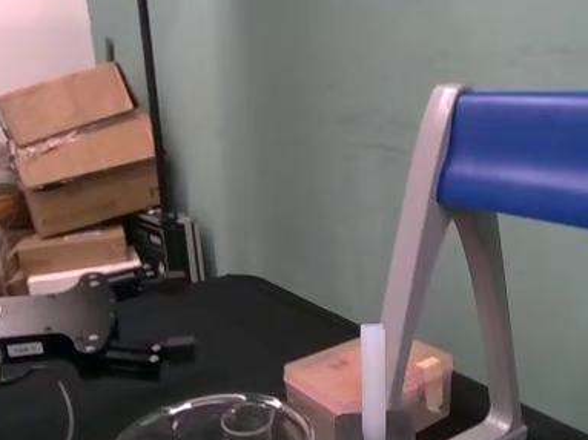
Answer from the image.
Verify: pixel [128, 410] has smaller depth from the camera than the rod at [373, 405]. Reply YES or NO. NO
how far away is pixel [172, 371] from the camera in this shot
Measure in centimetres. 61 centimetres
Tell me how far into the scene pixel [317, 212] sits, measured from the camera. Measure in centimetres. 125 centimetres
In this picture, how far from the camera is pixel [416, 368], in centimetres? 47 centimetres
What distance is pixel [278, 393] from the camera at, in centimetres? 56 centimetres
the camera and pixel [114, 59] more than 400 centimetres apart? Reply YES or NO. NO
